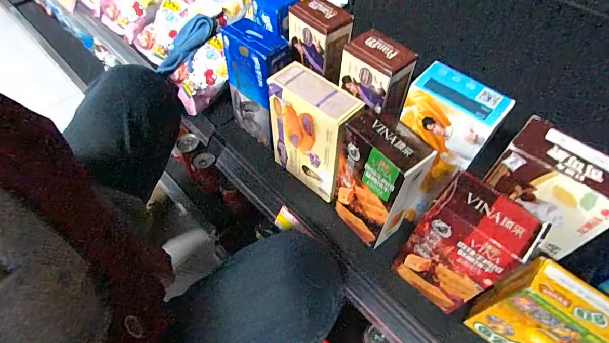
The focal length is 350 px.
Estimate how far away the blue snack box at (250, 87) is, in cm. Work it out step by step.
Edges: (249, 19), (270, 148)
Real size ≈ 20.6 cm
Size in the image = √((270 − 249)² + (148 − 19)²) = 131 px
Depth = focal length × real size ÷ size in the image = 350 × 20.6 ÷ 131 = 55.0 cm
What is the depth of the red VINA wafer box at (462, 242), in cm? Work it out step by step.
Edges: (508, 197), (429, 300)
Real size ≈ 14.8 cm
Size in the image = √((508 − 429)² + (300 − 197)²) = 130 px
Depth = focal length × real size ÷ size in the image = 350 × 14.8 ÷ 130 = 39.8 cm
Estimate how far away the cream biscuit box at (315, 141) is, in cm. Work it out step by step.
Edges: (292, 62), (329, 202)
Real size ≈ 20.9 cm
Size in the image = √((329 − 292)² + (202 − 62)²) = 145 px
Depth = focal length × real size ÷ size in the image = 350 × 20.9 ÷ 145 = 50.4 cm
